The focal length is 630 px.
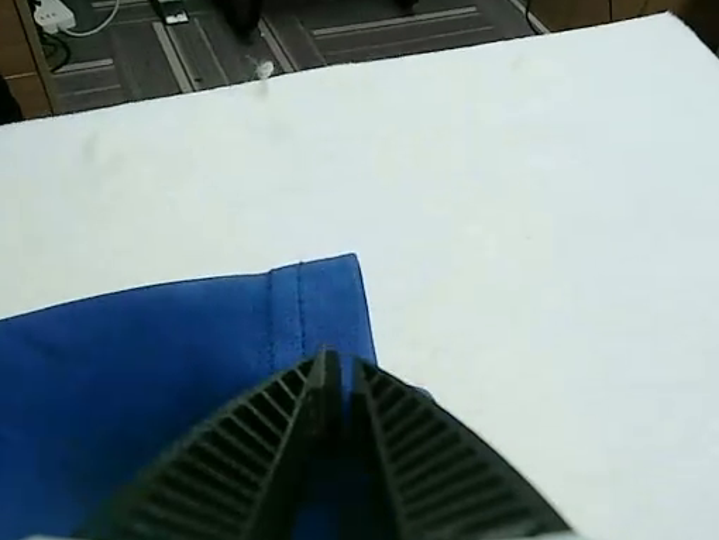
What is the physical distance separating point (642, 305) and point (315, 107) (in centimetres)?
15.7

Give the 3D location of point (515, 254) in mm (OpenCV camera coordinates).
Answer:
(60, -6, 241)

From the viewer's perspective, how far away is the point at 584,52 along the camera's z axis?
1.068 ft

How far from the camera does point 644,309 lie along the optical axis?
231 millimetres

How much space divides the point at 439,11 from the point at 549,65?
138.6 cm

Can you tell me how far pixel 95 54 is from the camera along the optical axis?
138.0 centimetres

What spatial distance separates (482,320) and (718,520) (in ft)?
0.303

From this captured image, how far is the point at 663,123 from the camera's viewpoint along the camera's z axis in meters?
0.297

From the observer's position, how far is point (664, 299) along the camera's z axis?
0.235 metres

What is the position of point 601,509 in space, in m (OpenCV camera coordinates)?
(0.071, 0.071, 0.186)

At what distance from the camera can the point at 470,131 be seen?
0.281 metres

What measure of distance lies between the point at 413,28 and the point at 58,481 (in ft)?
5.003

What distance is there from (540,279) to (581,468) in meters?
0.071

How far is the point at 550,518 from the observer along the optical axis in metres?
0.086

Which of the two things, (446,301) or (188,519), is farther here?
(446,301)

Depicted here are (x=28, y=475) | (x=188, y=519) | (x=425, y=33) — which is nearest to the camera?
(x=188, y=519)

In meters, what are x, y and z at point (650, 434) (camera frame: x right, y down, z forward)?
(0.093, 0.053, 0.202)

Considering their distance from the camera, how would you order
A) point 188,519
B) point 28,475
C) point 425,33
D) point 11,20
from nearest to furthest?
point 188,519 → point 28,475 → point 11,20 → point 425,33

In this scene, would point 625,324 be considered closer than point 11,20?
Yes

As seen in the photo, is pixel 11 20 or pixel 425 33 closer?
pixel 11 20

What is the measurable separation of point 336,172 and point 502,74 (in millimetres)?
109

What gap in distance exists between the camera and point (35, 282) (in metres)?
0.215

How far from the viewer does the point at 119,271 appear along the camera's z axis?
0.221 meters
